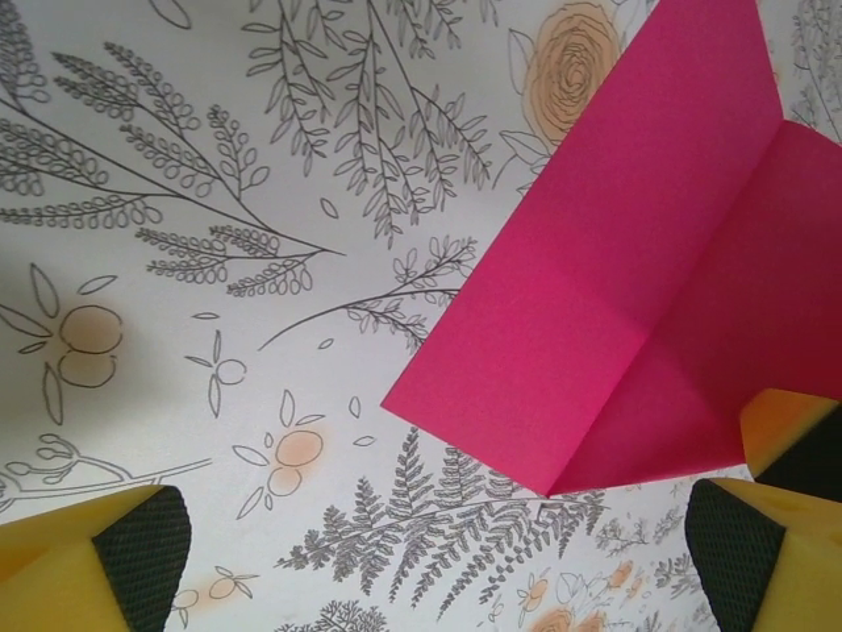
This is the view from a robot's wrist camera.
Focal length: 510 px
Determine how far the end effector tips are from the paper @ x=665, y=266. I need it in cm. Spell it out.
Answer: Fifteen centimetres
